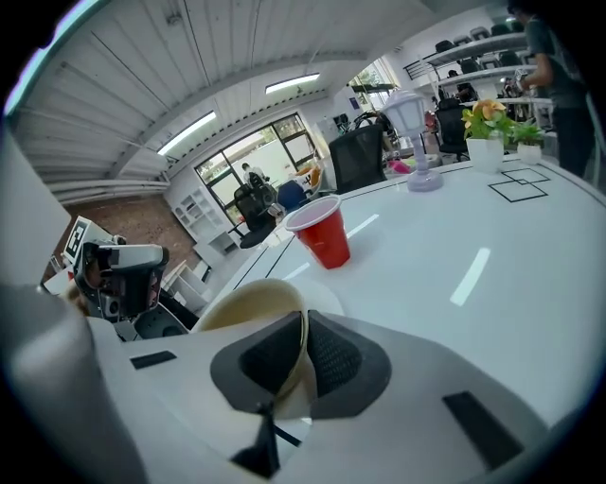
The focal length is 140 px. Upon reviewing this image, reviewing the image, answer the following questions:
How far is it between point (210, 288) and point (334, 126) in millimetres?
5107

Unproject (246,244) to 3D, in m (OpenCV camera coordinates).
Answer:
(-0.766, 0.028, 1.849)

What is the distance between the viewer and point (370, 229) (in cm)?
21.5

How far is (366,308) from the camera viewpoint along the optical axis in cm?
12.1

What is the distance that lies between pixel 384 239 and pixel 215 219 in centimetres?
408.1

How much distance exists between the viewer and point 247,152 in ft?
11.116

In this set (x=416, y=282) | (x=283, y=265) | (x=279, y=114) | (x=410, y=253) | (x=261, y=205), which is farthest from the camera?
(x=279, y=114)

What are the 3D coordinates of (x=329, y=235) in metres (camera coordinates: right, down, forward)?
(0.029, -0.007, 0.154)

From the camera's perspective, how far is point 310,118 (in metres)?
3.413

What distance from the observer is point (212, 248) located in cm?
331.3

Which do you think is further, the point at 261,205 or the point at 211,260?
the point at 211,260

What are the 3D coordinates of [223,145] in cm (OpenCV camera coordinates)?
(-210.9, -258.0, 307.6)

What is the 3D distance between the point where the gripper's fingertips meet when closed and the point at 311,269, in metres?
0.104

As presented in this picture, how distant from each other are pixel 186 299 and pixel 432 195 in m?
2.776

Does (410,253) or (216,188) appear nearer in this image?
(410,253)

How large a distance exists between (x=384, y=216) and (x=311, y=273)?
0.505 ft

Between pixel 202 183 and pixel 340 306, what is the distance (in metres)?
4.388

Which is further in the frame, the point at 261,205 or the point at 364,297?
the point at 261,205

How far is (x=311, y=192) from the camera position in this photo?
1719 mm

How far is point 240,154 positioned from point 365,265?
4361 millimetres

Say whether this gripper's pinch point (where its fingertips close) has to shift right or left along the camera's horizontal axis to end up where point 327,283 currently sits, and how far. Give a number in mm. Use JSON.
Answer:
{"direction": "right", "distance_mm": 36}

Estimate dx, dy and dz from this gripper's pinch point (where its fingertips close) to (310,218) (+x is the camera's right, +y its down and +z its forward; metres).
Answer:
(0.016, -0.085, 0.086)

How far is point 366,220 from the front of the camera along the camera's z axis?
239 millimetres

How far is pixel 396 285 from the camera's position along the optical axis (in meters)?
0.124

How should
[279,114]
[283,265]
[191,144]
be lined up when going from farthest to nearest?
[279,114] → [191,144] → [283,265]

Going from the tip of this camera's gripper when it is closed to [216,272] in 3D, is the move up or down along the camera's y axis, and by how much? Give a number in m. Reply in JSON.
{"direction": "down", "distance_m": 0.642}

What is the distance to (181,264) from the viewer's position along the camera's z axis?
74.57 inches
